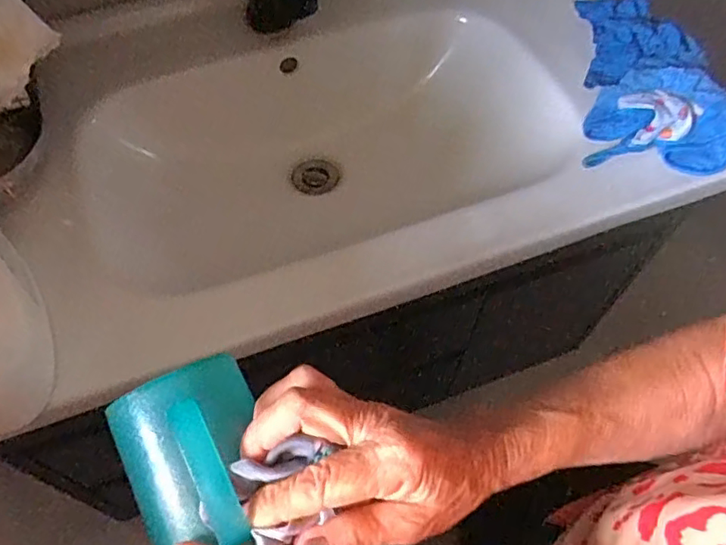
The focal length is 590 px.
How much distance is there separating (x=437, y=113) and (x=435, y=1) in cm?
13.6

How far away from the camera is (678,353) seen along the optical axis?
14.11 inches

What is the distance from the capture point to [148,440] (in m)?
0.291

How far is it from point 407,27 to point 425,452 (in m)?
0.582

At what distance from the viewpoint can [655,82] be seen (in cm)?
58.6

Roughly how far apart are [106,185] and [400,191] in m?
0.368

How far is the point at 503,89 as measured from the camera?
0.708 metres

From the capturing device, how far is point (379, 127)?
2.509ft

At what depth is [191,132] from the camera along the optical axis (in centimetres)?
68.2

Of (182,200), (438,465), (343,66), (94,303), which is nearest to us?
(438,465)

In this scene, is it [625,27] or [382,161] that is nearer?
[625,27]

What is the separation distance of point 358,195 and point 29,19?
445 millimetres

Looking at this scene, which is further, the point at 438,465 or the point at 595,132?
the point at 595,132

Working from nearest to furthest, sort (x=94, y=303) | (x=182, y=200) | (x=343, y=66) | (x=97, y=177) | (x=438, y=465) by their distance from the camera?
1. (x=438, y=465)
2. (x=94, y=303)
3. (x=97, y=177)
4. (x=182, y=200)
5. (x=343, y=66)

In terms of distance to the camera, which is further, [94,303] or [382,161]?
[382,161]

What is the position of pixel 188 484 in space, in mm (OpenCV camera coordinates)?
(-85, 102, 281)

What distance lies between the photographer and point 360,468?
0.271 metres

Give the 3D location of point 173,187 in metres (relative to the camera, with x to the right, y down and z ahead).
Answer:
(-0.219, -0.098, 0.661)

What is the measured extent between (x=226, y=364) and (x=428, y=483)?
12.7cm

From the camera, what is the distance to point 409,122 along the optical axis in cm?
76.3

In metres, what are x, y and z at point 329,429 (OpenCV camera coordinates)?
(-0.016, 0.074, 0.281)

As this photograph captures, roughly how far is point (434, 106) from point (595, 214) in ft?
0.908

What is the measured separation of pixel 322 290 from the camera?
1.717 ft
